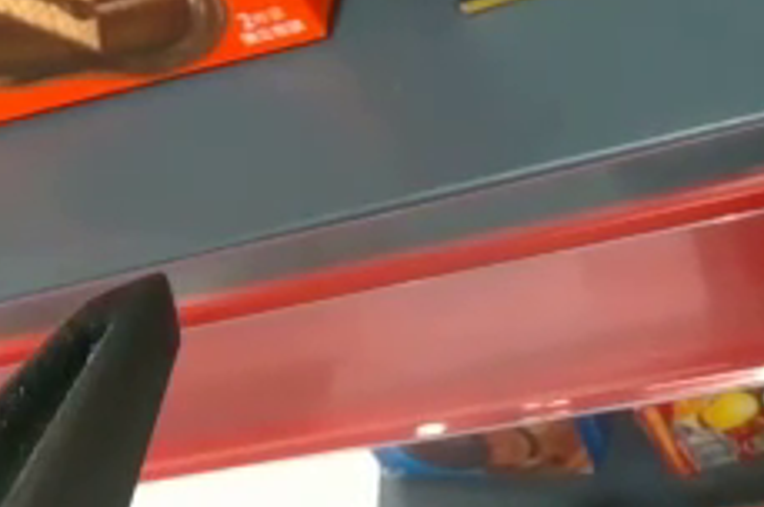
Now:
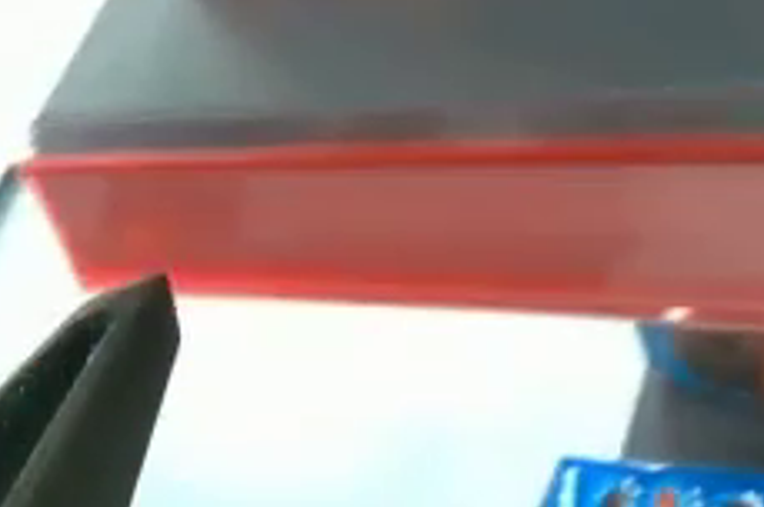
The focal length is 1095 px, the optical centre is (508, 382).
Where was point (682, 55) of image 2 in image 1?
[267, 197]
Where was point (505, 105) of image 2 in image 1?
[105, 279]
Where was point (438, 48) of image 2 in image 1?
[29, 234]
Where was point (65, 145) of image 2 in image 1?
out of view
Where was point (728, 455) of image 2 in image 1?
out of view
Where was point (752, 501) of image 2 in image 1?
out of view
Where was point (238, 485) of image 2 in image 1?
out of view
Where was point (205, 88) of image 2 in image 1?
out of view
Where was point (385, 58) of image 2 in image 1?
out of view
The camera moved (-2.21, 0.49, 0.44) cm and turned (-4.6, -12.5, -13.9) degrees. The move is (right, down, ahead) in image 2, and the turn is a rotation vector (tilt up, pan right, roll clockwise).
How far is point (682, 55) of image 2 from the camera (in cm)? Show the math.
In image 1: (267, 197)
Lens distortion: small
With the camera's turn undone = (267, 197) rotated by (4.6, 12.5, 13.9) degrees = (567, 86)
Disparity in x = 567 − 682 = -115 px
Pixels from centre = 567 − 508 = 59 px
Depth = (focal length × move right − pixels from centre × move ahead) / disparity = (1095 × (-2.21) − 59 × 0.44) / (-115) = (-2419.95 − 25.96) / (-115) = -2445.91 / (-115) = 21.3 cm
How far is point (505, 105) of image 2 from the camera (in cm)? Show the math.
In image 1: (105, 279)
Lens distortion: small
With the camera's turn undone = (105, 279) rotated by (4.6, 12.5, 13.9) degrees = (399, 135)
Disparity in x = 399 − 505 = -106 px
Pixels from centre = 399 − 508 = -109 px
Depth = (focal length × move right − pixels from centre × move ahead) / disparity = (1095 × (-2.21) − (-109) × 0.44) / (-106) = (-2419.95 − (-47.96)) / (-106) = -2371.99 / (-106) = 22.4 cm
